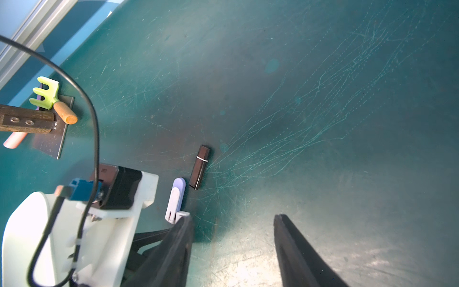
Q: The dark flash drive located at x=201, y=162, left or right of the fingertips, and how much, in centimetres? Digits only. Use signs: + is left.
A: 4.0
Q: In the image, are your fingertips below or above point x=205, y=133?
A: below
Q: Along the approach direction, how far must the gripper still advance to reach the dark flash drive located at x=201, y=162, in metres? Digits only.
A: 0.123
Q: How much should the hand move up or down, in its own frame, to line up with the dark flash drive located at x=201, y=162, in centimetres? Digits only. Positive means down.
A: 4.1
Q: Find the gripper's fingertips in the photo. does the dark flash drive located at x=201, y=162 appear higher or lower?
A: higher
